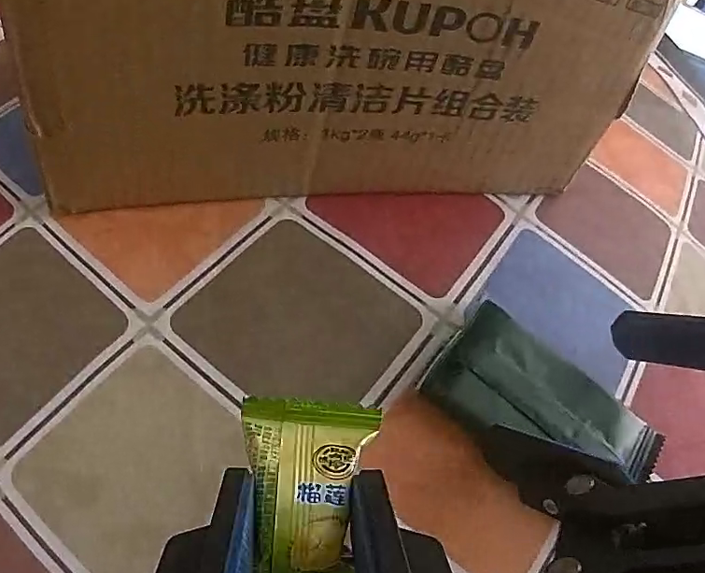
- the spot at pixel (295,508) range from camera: 11.1 cm.
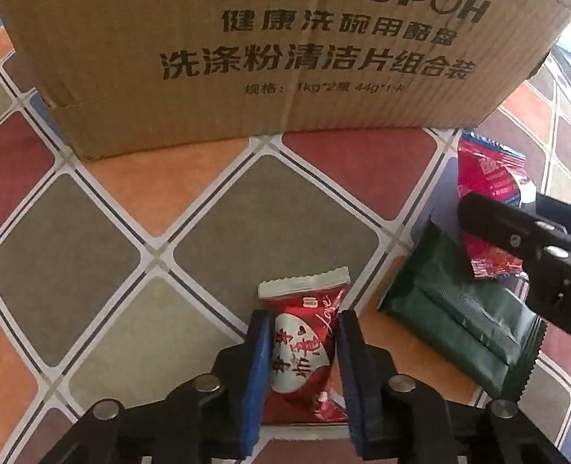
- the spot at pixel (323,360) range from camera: 10.8 cm.
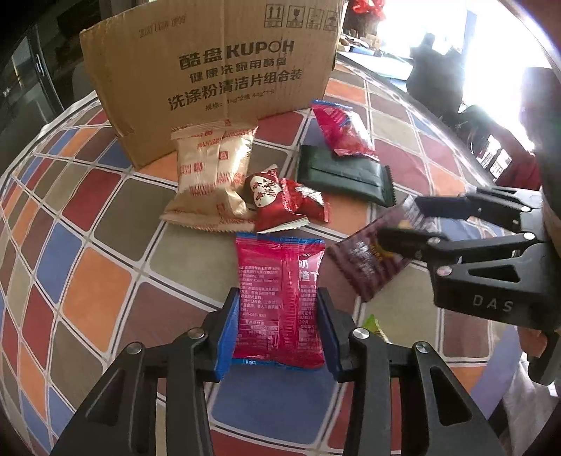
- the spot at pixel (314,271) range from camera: 12.1 cm.
